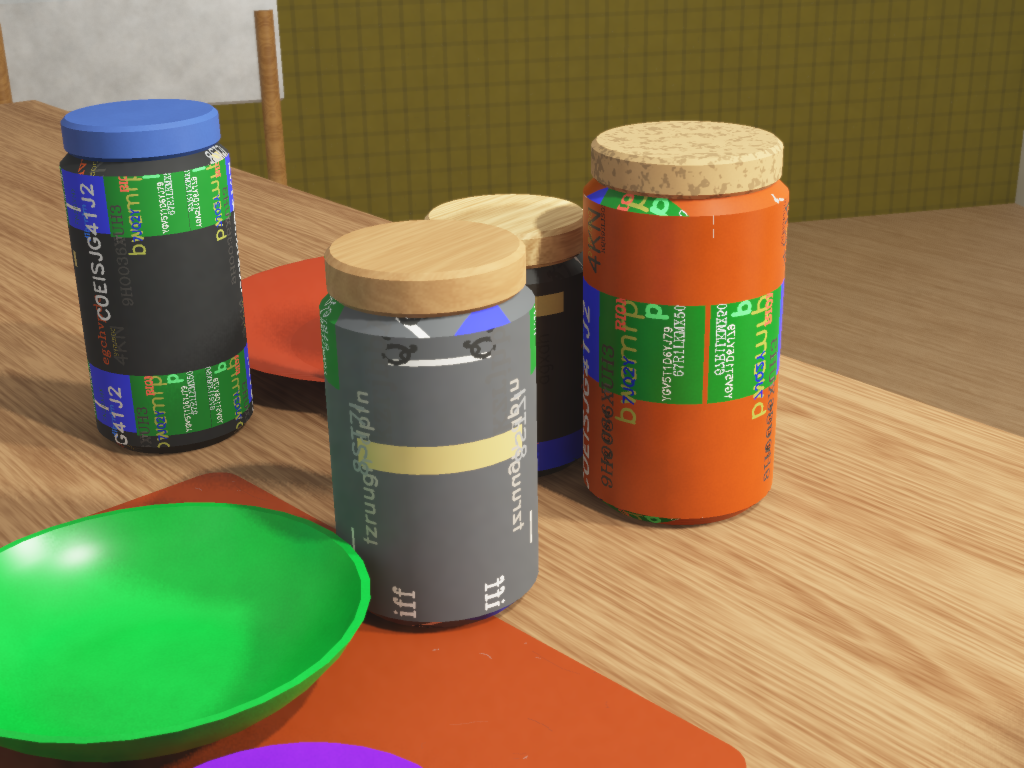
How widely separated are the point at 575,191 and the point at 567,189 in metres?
0.024

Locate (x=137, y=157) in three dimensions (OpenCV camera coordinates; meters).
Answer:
(-0.156, -0.094, 0.573)

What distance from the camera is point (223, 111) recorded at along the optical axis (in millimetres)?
3443

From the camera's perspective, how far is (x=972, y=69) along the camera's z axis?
3894 mm

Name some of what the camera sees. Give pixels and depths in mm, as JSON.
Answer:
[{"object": "bowl", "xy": [167, 627], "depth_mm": 480}]

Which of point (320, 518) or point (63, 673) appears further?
point (320, 518)

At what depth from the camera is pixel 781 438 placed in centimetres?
62.9

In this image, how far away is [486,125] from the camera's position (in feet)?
11.866

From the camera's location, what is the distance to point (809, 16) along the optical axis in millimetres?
3721

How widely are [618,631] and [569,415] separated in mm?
130

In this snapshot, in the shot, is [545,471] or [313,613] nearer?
[313,613]

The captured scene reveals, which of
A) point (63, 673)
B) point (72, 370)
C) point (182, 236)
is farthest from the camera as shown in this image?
point (72, 370)

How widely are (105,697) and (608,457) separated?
0.214 m

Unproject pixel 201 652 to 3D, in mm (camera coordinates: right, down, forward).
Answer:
(-105, 91, 465)

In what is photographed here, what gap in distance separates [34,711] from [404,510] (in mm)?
133

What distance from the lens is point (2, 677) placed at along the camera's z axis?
0.446 m

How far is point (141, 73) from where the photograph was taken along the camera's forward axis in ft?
6.568

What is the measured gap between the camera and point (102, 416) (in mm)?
626
